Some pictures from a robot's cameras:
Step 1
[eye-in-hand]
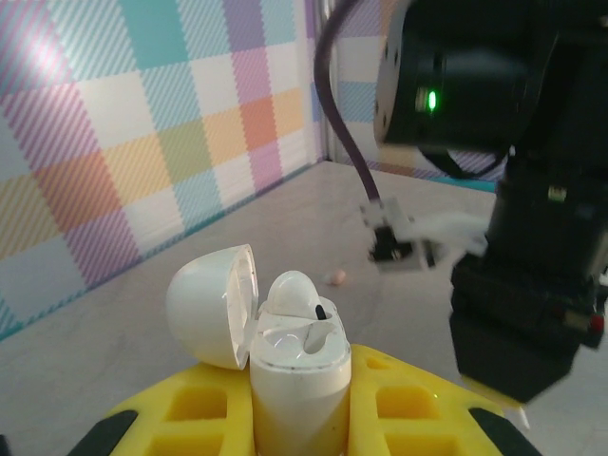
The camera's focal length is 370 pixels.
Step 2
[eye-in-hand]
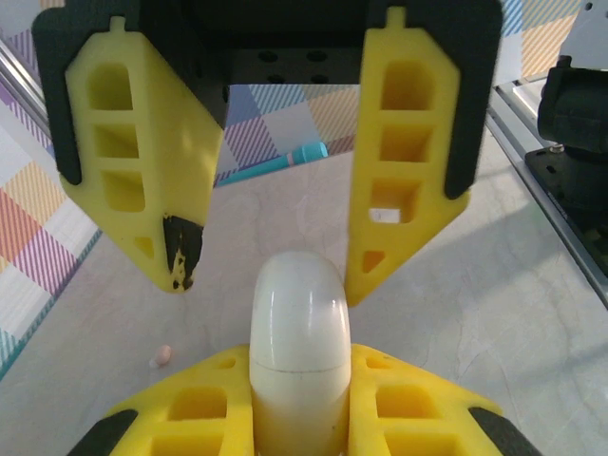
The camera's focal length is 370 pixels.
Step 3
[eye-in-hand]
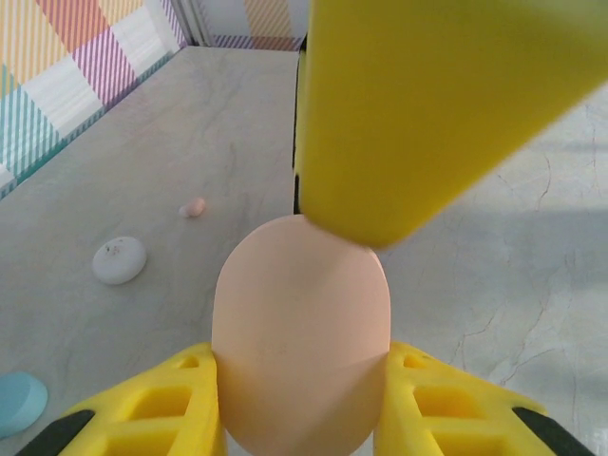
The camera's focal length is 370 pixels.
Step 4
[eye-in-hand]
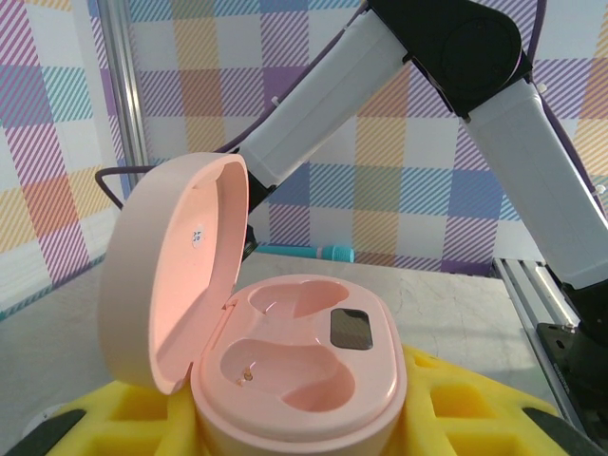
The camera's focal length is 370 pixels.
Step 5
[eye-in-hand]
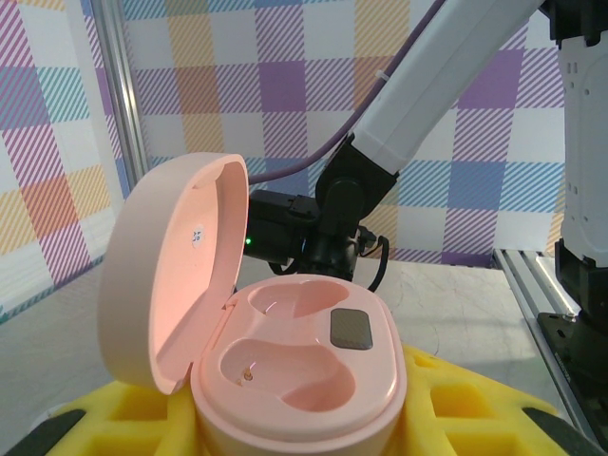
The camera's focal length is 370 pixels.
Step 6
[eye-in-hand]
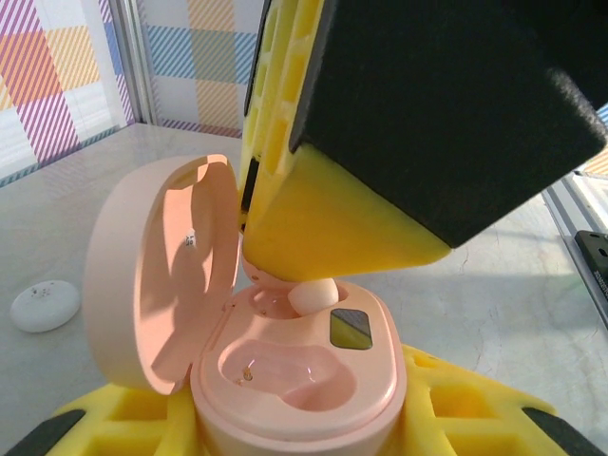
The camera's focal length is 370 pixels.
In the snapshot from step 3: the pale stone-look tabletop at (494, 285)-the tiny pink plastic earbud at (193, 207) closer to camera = The pale stone-look tabletop
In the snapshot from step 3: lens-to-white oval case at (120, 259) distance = 343 mm
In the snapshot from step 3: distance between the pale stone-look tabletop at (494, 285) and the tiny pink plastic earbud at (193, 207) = 286 mm
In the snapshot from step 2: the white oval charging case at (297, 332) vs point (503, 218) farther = Point (503, 218)
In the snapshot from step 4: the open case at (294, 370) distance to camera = 74 mm
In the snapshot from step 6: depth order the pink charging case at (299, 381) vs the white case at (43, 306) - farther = The white case
